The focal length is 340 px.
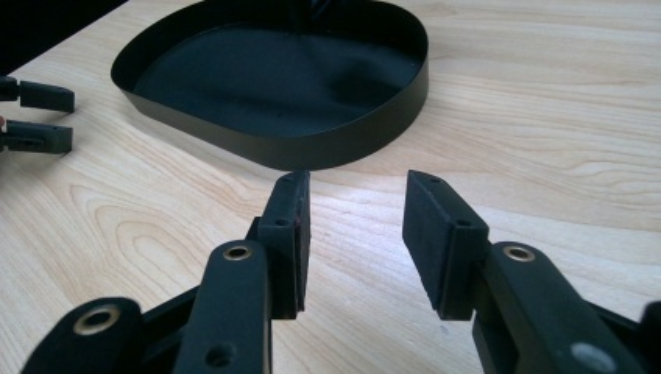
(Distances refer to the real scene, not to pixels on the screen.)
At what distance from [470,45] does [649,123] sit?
4.78 inches

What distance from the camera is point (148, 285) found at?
7.26 inches

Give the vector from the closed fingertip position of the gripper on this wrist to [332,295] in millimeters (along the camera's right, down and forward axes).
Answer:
(-7, 44, 45)

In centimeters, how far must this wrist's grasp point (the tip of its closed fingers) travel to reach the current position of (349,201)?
7.6

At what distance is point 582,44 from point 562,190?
12.8 centimetres

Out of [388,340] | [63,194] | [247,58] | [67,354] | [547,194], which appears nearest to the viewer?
[67,354]

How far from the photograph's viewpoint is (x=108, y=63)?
15.42 inches

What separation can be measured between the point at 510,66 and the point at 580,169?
0.307 feet

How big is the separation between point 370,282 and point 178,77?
0.276 m

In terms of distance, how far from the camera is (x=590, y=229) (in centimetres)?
14.8

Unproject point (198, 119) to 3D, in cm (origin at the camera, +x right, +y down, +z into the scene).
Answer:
(-8.5, -4.4, 22.0)

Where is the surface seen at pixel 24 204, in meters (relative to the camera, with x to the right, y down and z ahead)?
(-0.233, 0.014, 0.257)

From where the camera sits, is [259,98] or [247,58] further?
[247,58]

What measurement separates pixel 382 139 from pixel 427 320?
0.103 meters

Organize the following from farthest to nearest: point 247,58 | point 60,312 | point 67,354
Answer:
point 247,58, point 60,312, point 67,354

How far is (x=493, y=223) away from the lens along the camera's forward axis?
16.0cm

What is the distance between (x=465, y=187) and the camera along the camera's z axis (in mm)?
176

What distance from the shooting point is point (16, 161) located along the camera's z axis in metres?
0.299

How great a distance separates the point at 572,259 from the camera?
0.143 m

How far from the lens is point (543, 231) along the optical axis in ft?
0.501

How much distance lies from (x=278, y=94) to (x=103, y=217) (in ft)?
0.494

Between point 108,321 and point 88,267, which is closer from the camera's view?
point 108,321

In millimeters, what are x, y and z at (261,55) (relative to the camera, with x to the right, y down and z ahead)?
(-63, -121, 311)

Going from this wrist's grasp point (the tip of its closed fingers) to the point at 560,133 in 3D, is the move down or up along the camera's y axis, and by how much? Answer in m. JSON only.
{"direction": "up", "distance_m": 0.036}

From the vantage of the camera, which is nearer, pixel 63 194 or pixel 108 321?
pixel 108 321

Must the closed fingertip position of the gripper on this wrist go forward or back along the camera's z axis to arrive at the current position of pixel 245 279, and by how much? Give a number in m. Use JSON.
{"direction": "back", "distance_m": 0.051}

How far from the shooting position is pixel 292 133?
0.233m
